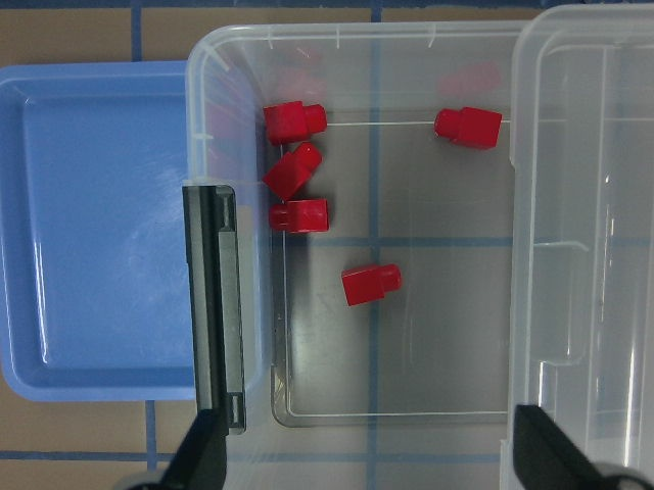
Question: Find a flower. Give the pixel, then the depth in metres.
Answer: There isn't a flower in this view.

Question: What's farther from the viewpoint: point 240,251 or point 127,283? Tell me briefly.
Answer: My answer is point 127,283.

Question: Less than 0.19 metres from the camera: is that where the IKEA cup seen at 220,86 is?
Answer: I can't see the IKEA cup here.

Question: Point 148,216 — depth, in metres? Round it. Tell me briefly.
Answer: Estimated at 0.49 metres.

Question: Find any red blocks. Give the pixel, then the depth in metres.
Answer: 370,283, 0.45 metres

